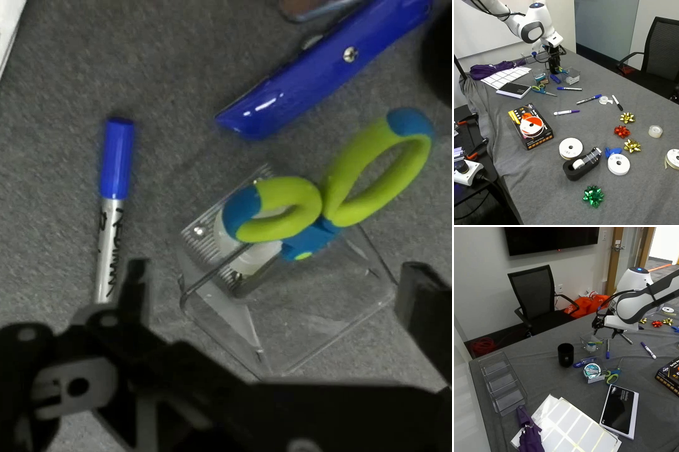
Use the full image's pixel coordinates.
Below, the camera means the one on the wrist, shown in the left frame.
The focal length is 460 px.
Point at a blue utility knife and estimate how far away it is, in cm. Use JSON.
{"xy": [325, 69], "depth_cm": 26.4}
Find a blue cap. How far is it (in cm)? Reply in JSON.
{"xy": [116, 160], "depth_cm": 26.0}
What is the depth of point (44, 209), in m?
0.281
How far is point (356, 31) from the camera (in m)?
0.259
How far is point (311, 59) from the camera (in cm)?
26.1
